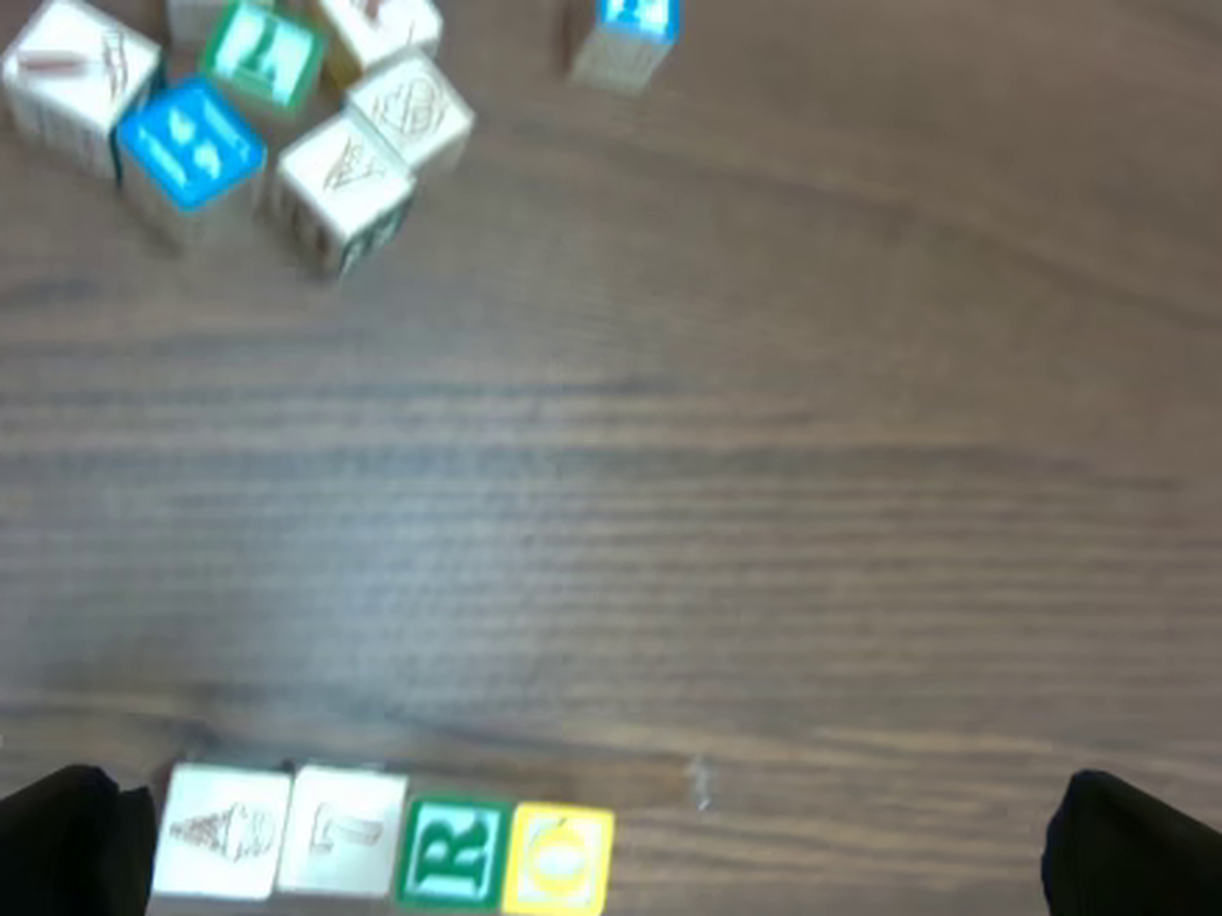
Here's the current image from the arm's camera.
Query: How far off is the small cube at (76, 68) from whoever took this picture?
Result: 0.245 metres
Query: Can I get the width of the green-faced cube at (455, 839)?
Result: 0.028 metres
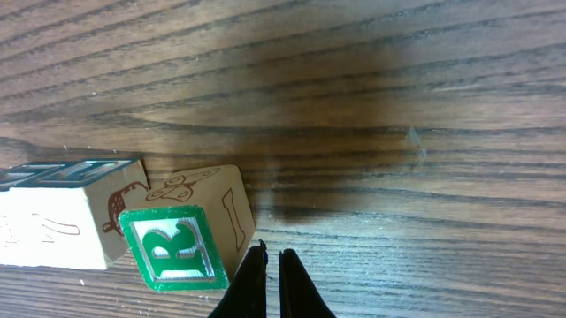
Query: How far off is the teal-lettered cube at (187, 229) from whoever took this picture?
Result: 0.081 metres
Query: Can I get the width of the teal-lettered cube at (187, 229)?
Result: 0.040 metres
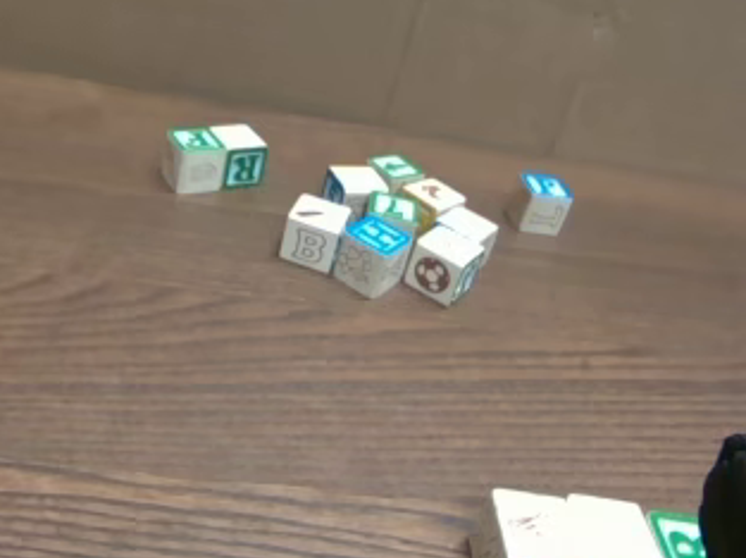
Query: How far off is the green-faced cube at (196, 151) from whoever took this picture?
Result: 0.476 metres
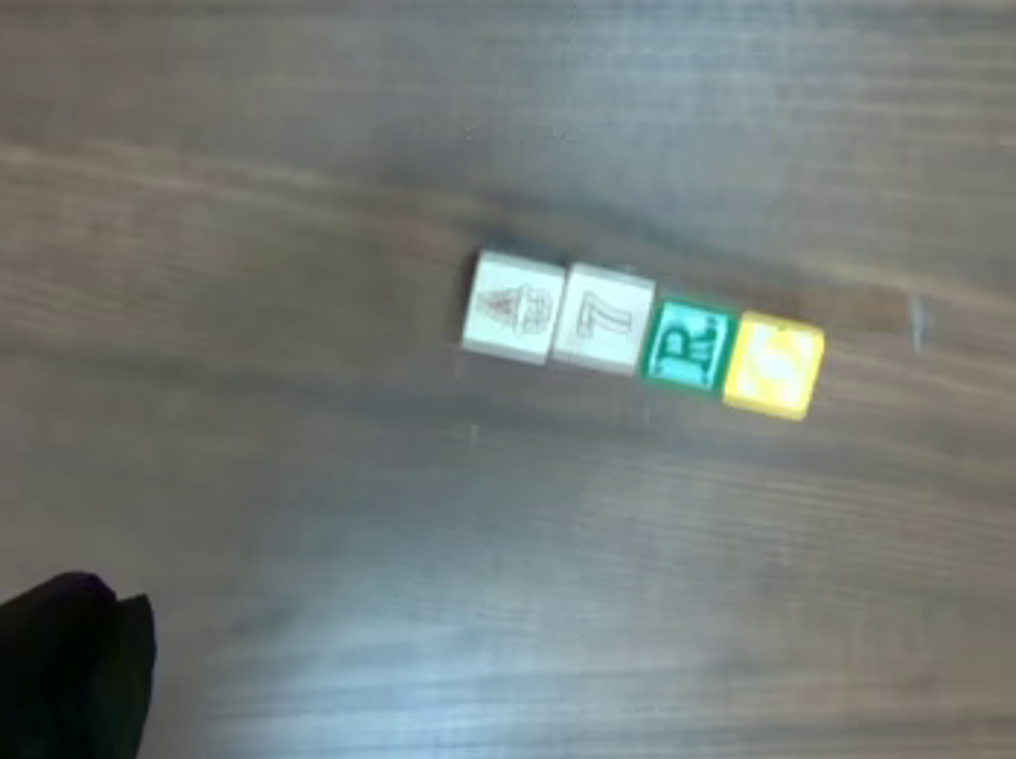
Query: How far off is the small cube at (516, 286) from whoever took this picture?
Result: 0.312 metres
